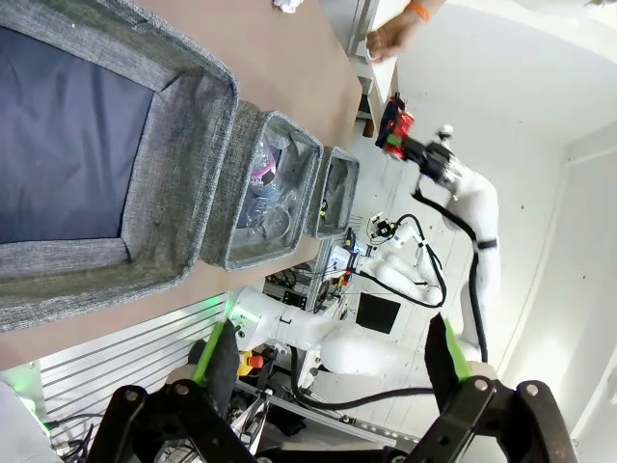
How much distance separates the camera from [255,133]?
40.4 cm

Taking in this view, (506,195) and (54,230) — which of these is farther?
(506,195)

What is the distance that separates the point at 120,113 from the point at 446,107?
4144 millimetres

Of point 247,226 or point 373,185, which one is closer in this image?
point 247,226

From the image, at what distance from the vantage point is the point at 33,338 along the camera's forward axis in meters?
0.250

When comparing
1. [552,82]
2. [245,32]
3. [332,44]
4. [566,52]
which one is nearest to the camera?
[245,32]

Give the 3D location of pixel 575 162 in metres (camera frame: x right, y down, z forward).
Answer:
(2.991, -0.837, 3.113)

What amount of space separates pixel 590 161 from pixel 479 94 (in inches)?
54.95

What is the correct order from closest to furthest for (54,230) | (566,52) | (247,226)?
(54,230)
(247,226)
(566,52)

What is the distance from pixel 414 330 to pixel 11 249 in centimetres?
376.5

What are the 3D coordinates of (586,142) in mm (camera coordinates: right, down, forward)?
(2983, -1019, 2856)

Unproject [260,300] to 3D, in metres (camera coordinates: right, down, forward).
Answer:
(-0.149, 0.189, 1.014)

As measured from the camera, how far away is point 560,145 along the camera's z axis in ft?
11.059

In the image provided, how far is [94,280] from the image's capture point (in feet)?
0.931

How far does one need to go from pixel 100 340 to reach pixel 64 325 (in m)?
0.278

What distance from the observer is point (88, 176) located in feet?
0.910

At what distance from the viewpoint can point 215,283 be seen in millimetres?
587

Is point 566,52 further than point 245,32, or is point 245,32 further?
point 566,52

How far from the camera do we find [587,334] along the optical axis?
2095 millimetres

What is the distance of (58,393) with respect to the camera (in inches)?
16.87

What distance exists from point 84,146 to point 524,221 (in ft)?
13.828

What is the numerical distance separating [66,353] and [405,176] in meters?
3.872

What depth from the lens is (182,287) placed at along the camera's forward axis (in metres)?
0.498
